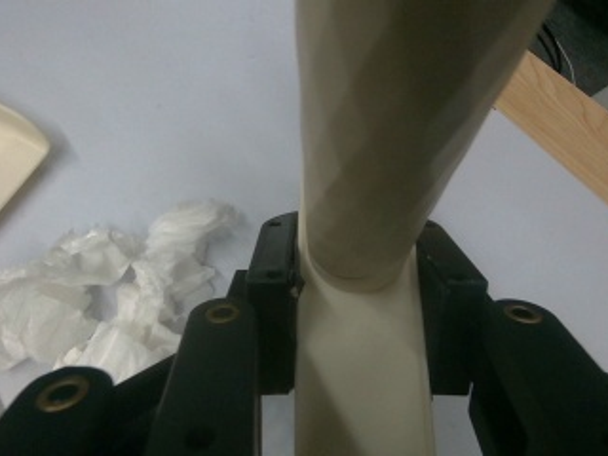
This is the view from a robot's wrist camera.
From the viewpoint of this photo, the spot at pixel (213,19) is 0.26m away.
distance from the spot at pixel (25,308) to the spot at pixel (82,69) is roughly 0.14m
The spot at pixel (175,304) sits 0.16m from the camera.
